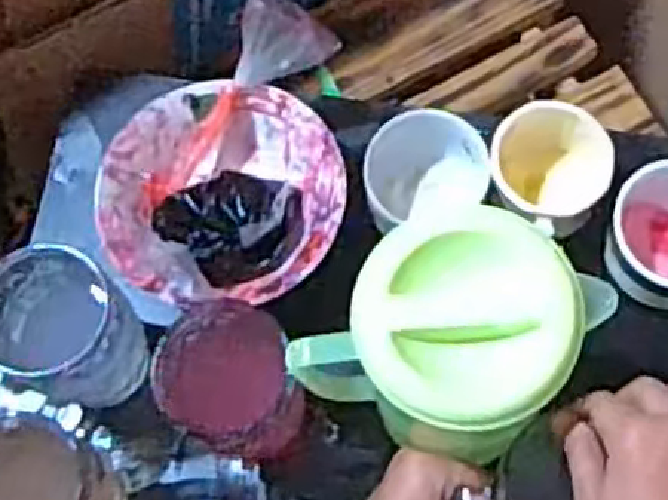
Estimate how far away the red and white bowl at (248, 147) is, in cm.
70.0
